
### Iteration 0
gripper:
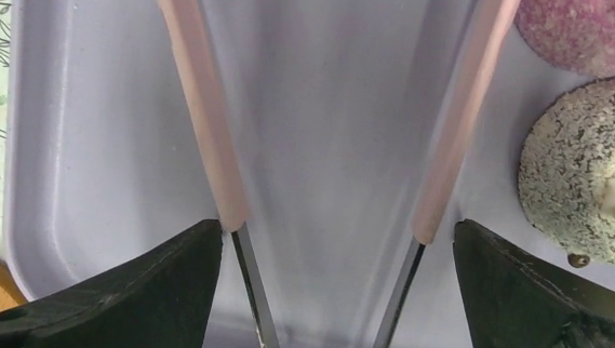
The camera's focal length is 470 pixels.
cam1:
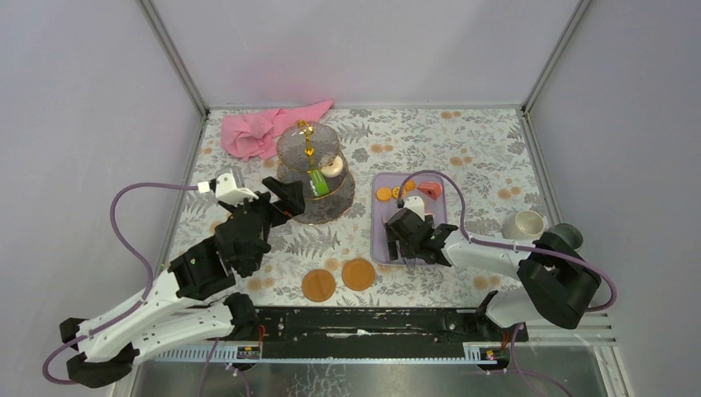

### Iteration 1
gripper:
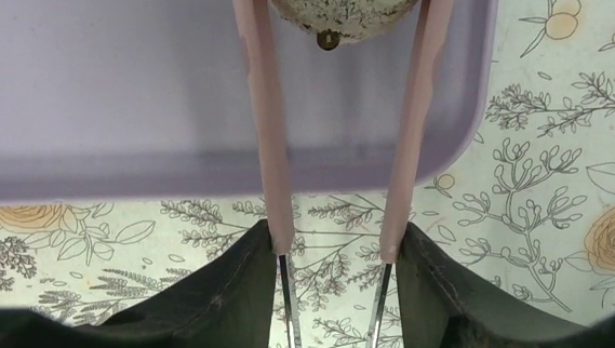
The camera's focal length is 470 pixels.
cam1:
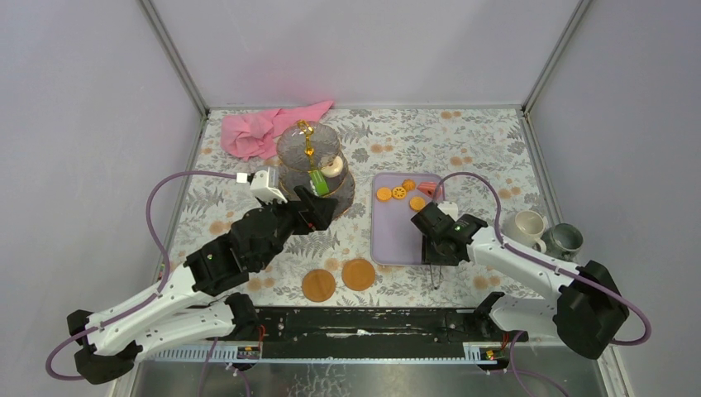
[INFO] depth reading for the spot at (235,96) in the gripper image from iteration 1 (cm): 17.0
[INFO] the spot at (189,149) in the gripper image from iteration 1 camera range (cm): 18.1
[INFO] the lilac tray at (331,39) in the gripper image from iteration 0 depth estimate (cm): 13.7
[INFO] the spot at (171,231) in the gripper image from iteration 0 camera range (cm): 15.8
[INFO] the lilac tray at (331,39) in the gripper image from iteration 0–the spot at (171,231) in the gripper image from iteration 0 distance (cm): 8.1
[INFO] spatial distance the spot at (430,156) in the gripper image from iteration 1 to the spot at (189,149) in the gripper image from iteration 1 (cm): 9.1
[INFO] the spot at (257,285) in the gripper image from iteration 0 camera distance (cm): 15.9
